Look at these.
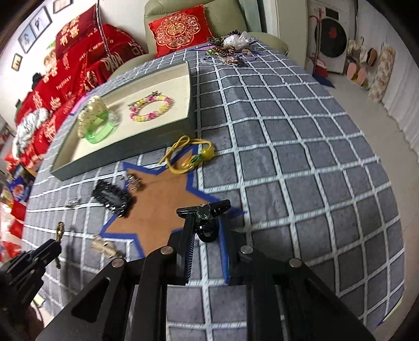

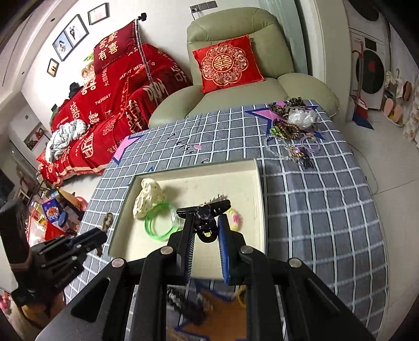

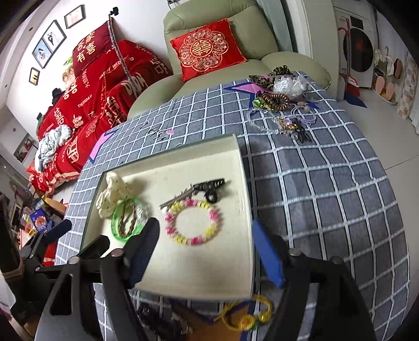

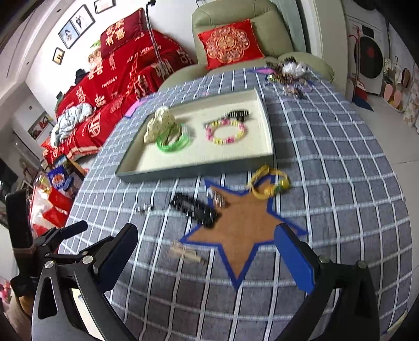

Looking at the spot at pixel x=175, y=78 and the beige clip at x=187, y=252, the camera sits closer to the beige clip at x=187, y=252.
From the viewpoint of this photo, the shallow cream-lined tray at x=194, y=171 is 24.5 centimeters away.
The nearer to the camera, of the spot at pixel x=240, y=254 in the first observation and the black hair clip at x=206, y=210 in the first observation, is the spot at pixel x=240, y=254 in the first observation.
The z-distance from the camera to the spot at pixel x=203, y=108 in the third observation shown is 35.5 centimeters.
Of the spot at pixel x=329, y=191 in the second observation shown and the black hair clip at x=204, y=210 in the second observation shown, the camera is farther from the spot at pixel x=329, y=191 in the second observation shown.
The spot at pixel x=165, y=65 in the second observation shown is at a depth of 122.6 centimeters.
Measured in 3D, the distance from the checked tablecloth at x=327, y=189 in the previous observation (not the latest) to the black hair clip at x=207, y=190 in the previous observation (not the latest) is 16.3 centimeters.
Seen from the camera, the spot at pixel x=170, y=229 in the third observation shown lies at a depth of 20.6 centimeters.
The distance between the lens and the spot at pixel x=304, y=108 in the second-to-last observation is 25.2 centimeters.
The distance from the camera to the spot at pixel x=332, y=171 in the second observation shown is 25.2 centimeters.
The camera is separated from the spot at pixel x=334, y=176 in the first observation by 12.8 centimeters.
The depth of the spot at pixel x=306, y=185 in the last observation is 18.7 centimeters.
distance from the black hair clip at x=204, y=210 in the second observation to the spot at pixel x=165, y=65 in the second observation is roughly 160.1 centimeters
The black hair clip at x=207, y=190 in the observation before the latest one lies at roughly 21.1 centimeters from the camera.
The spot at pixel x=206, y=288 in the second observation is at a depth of 21.0 centimeters.
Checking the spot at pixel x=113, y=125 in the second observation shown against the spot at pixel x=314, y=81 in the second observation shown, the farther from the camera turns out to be the spot at pixel x=113, y=125 in the second observation shown.
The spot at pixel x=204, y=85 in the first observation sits 25.2 centimeters from the camera.
